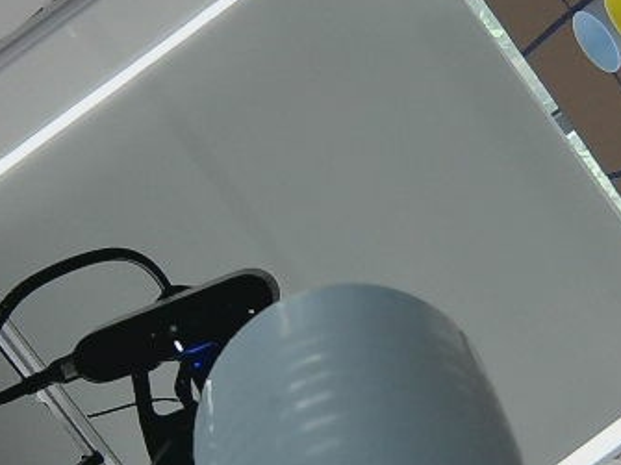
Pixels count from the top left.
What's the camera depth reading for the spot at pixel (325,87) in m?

2.56 m.

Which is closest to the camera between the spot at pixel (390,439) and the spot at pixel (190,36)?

The spot at pixel (390,439).

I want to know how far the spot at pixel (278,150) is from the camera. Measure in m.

2.55 m.

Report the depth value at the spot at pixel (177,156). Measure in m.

2.53 m.

